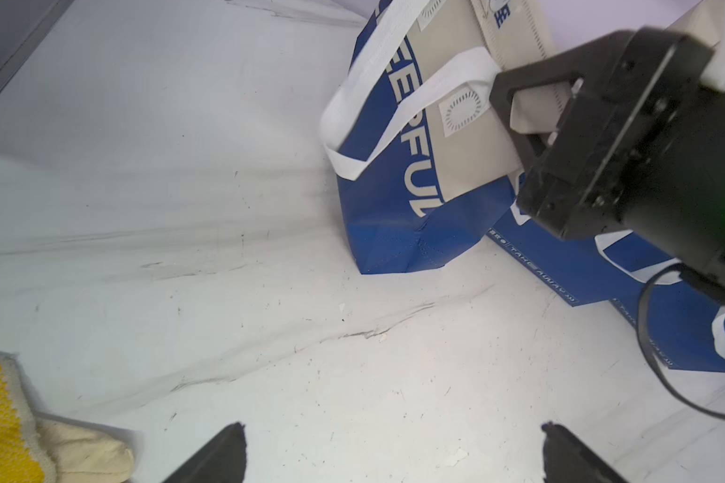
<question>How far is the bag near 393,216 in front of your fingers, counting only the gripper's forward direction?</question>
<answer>18.9 cm</answer>
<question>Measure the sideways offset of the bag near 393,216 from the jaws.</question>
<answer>Left by 0.3 cm</answer>
